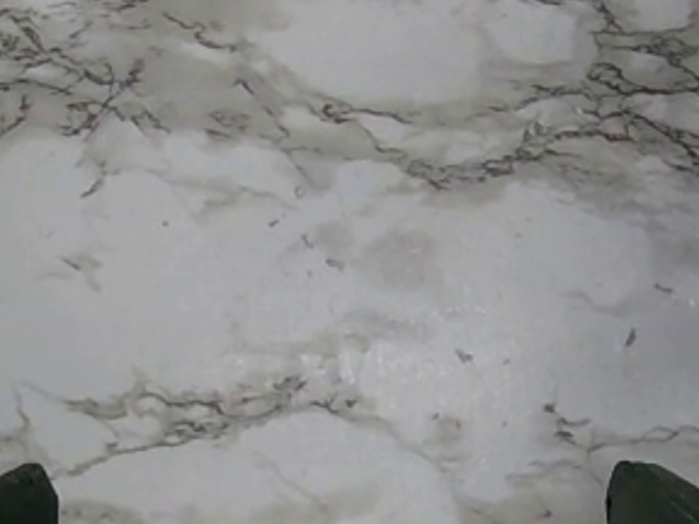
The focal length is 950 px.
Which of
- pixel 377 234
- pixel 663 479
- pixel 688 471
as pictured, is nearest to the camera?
pixel 663 479

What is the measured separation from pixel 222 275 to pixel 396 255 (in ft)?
0.199

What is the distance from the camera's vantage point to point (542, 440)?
1.010 feet

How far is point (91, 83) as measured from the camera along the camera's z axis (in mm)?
353

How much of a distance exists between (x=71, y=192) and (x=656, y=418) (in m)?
0.216

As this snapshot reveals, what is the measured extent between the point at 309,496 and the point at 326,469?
0.41 inches

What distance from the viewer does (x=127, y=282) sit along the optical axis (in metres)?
0.335

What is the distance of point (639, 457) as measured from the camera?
0.303m

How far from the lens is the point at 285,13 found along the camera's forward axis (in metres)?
0.350

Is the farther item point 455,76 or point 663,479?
point 455,76

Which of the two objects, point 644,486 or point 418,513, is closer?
point 644,486

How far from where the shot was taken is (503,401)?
31.2cm

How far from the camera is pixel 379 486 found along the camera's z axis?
12.23 inches

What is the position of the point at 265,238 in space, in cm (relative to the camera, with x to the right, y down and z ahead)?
(-2.9, -0.7, 33.3)

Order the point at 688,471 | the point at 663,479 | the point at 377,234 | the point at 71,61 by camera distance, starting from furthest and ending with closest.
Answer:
the point at 71,61 → the point at 377,234 → the point at 688,471 → the point at 663,479

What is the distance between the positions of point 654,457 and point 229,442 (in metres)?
0.141

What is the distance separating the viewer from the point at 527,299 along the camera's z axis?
1.044 feet

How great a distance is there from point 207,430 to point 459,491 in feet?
0.288

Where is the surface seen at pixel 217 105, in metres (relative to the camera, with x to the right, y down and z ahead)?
(-0.047, -0.054, 0.345)

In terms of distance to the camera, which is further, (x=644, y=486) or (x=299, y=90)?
(x=299, y=90)

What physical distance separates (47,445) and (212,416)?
0.059m

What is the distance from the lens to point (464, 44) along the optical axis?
0.340 m

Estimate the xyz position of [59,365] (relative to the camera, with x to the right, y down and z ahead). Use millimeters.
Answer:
(-101, 36, 332)
